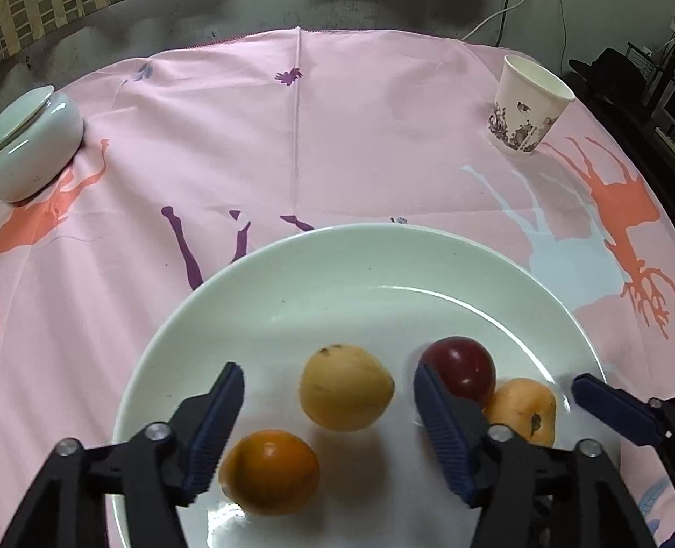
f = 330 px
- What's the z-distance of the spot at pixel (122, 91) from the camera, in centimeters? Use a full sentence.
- The estimated depth of the spot at pixel (122, 91) from the camera is 31.3 cm.
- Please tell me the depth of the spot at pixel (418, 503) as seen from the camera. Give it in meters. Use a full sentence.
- In camera coordinates, the spot at pixel (418, 503) has a depth of 0.128 m.
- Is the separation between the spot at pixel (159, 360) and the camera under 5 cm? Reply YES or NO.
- NO.
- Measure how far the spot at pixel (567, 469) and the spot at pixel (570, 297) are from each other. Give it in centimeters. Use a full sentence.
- The estimated distance from the spot at pixel (570, 297) to the spot at pixel (567, 469) is 17.1 cm.
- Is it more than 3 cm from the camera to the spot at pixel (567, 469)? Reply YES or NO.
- YES.
